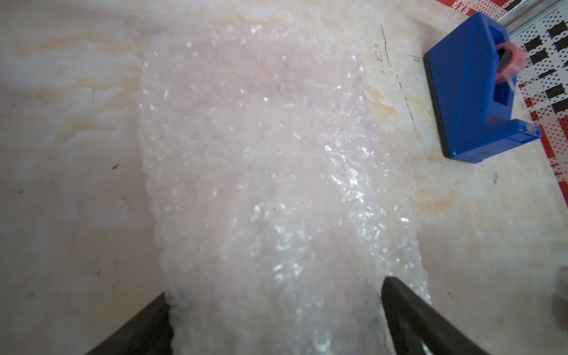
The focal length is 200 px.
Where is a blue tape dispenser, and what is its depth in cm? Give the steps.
Location: (474, 101)
Edges: (467, 19), (495, 155)
Size in pixels = sqrt((495 - 467)**2 + (155 - 19)**2) = 139 px
Actual size ~ 15.3 cm
Depth = focal length * actual size / size in pixels = 200 * 15.3 / 139 = 22.0 cm
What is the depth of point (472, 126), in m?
0.224
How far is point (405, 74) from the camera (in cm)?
25.7
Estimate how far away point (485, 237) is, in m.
0.240
